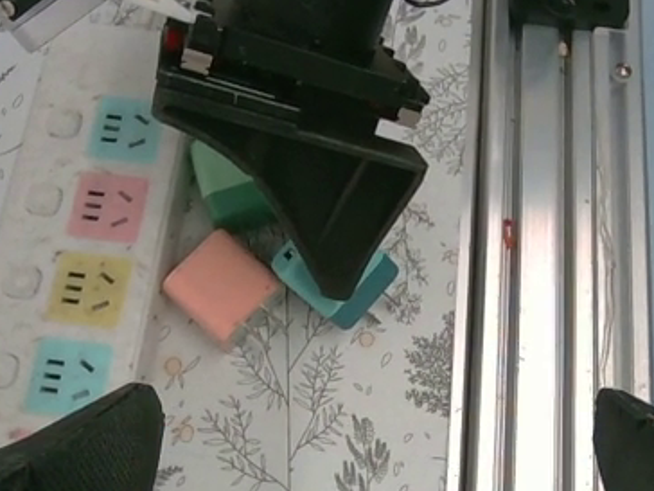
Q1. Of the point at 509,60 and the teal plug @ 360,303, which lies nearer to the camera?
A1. Should be the teal plug @ 360,303.

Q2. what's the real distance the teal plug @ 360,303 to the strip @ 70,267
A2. Somewhere around 13.6cm.

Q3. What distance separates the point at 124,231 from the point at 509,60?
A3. About 24.0cm, straight-line.

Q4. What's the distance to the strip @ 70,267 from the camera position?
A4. I'd say 33.5cm.

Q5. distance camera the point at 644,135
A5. It's 39.6cm away.

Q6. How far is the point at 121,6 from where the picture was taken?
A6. About 42.4cm from the camera.

